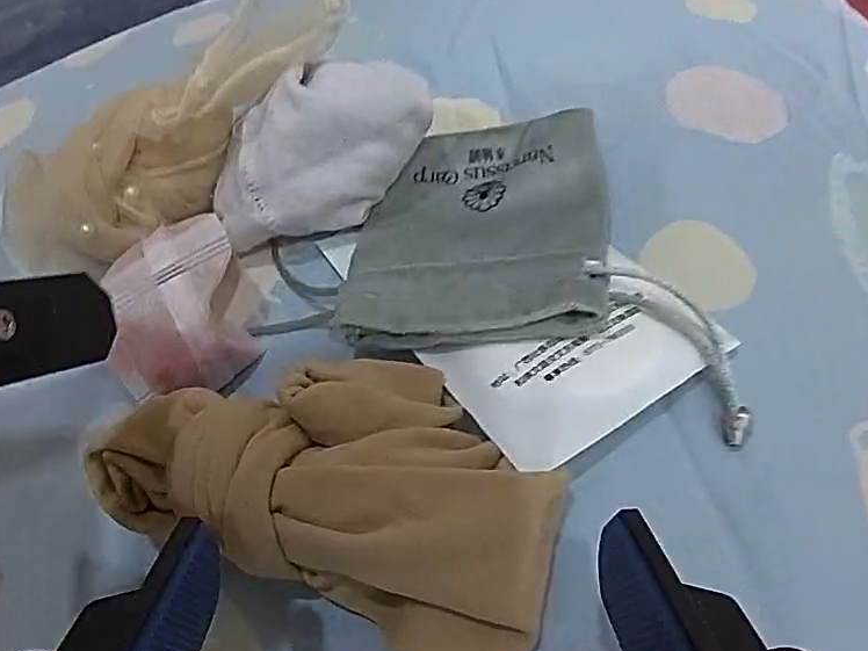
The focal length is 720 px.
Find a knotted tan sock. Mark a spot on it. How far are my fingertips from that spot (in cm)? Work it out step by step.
Where the fingertips would meet: pixel (415, 549), depth ~ 12.9 cm
Knotted tan sock: pixel (349, 484), depth ~ 14.5 cm
Ahead = object depth - fingertip depth = 14.5 - 12.9 = 1.6 cm
Right of the fingertips ~ -1.3 cm
Down from the fingertips ~ -0.9 cm
Distance = sqrt(ahead**2 + right**2 + down**2) = sqrt(1.6**2 + (-1.3)**2 + (-0.9)**2) = 2.2 cm
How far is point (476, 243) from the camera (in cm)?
20.1
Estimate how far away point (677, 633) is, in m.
0.086
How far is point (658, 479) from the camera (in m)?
0.164
